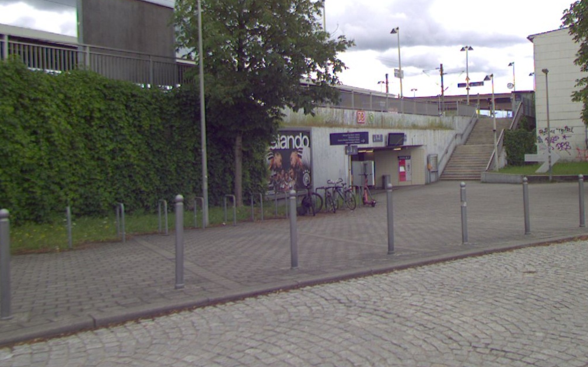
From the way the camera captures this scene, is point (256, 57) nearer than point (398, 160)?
Yes

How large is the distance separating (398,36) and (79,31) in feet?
90.7

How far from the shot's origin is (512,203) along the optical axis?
19.2 metres

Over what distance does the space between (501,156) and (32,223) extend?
105 ft

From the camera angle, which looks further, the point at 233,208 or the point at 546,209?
the point at 233,208

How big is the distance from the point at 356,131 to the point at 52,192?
17.3 metres

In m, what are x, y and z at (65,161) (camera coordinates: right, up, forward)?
(-5.86, 0.56, 15.38)

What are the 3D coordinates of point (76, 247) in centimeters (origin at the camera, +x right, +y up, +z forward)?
(-419, -117, 1164)

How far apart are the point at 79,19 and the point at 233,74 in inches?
182

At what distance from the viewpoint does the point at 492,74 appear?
35787 mm

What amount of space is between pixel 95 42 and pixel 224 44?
4093 mm

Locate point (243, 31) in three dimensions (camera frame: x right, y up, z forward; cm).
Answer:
(-153, 447, 1756)

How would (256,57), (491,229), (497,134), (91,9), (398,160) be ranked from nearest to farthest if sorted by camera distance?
(491,229)
(91,9)
(256,57)
(398,160)
(497,134)

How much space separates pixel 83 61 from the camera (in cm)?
1703

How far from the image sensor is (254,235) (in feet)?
39.3

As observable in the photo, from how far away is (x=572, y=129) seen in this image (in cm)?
3757

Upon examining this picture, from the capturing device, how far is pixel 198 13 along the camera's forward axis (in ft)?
49.7

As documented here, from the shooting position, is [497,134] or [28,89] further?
[497,134]

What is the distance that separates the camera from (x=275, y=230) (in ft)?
42.4

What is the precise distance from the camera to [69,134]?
1561 centimetres

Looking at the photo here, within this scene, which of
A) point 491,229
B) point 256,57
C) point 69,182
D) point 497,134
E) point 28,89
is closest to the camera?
point 491,229

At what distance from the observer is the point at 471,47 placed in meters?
47.8

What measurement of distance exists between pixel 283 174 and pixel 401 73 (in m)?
19.6
